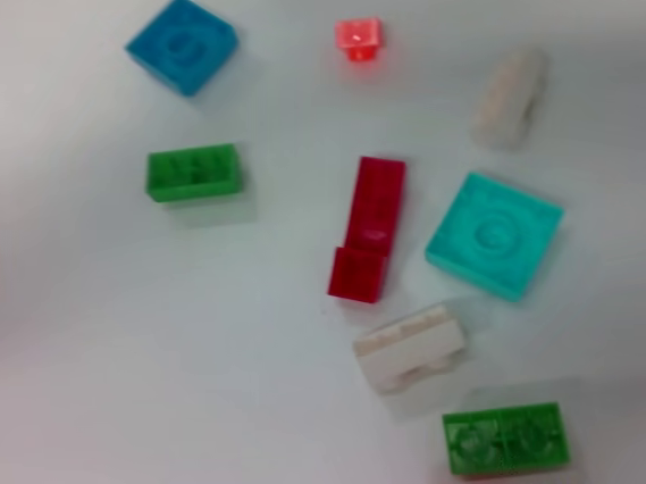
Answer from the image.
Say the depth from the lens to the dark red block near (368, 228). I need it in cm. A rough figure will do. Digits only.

22

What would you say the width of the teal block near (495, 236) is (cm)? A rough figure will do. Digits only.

3

